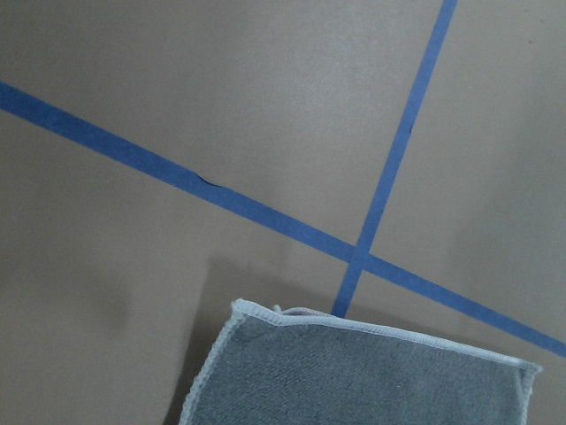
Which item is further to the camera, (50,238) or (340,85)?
(340,85)

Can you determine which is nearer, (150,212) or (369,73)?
(150,212)

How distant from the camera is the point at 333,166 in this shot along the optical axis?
0.26 metres

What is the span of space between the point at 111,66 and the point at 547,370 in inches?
16.40

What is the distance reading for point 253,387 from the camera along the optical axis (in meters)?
0.23

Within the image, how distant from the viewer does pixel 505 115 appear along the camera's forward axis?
0.33 m

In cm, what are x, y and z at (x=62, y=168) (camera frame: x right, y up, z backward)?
(-10.5, 2.2, -19.6)

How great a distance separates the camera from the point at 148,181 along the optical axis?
0.697 ft

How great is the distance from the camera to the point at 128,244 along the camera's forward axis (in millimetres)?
210

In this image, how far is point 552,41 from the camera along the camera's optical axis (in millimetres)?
346

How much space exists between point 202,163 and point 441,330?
0.21 metres

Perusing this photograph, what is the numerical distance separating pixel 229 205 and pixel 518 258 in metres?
0.26

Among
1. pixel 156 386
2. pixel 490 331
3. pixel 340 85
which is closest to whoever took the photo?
pixel 156 386

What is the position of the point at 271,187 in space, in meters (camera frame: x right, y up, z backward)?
(-0.007, 0.016, -0.242)

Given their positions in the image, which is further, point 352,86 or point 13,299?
point 352,86

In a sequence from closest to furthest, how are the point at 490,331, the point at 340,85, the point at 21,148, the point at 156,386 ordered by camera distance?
the point at 21,148 < the point at 156,386 < the point at 340,85 < the point at 490,331

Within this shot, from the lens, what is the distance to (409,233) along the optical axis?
289mm

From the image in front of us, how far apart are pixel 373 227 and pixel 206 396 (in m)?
0.15

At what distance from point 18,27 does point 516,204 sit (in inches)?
13.97

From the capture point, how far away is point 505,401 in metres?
0.32

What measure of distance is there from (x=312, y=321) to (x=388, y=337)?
59 mm

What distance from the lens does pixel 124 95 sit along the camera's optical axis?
206 mm

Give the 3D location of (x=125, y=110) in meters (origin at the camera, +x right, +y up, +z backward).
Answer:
(-0.080, 0.052, -0.207)
